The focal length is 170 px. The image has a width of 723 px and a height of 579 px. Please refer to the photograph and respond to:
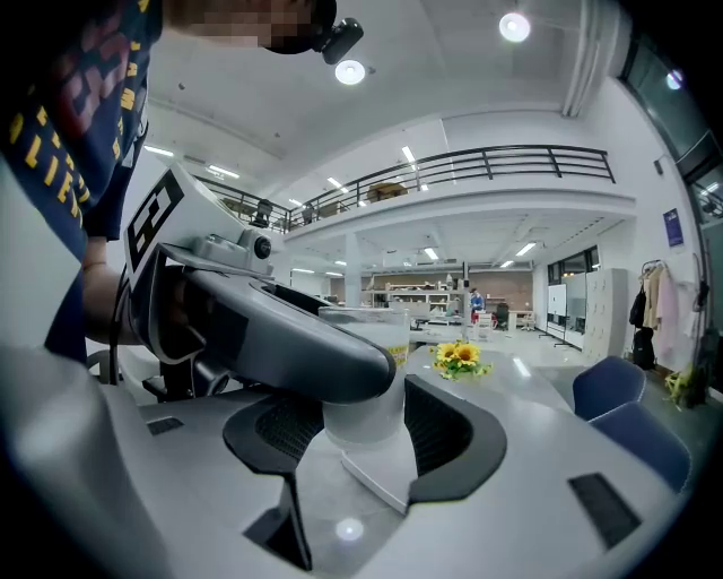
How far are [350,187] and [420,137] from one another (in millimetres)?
2304

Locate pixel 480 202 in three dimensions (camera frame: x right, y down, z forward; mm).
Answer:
(1829, -1358, 2139)

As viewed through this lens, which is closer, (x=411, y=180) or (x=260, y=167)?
(x=411, y=180)

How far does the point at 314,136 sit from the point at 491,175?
457.9 cm

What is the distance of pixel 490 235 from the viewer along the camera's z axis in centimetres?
346.0

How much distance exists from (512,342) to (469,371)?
537.2cm

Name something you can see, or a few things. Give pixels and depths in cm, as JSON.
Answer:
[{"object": "cup", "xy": [364, 422], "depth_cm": 6.4}]

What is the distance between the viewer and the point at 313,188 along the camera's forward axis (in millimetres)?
5703

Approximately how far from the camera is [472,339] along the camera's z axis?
14.950ft

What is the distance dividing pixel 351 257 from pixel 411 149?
11.837 feet

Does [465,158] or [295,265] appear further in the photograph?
[295,265]

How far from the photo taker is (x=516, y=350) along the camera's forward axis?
3246mm

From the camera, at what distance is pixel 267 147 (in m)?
3.90

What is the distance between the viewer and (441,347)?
59.6cm

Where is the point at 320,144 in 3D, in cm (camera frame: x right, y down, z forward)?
(-117.0, -415.9, 387.3)

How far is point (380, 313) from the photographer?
0.10 m

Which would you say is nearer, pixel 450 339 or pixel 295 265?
pixel 450 339

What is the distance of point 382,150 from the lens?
3.98m
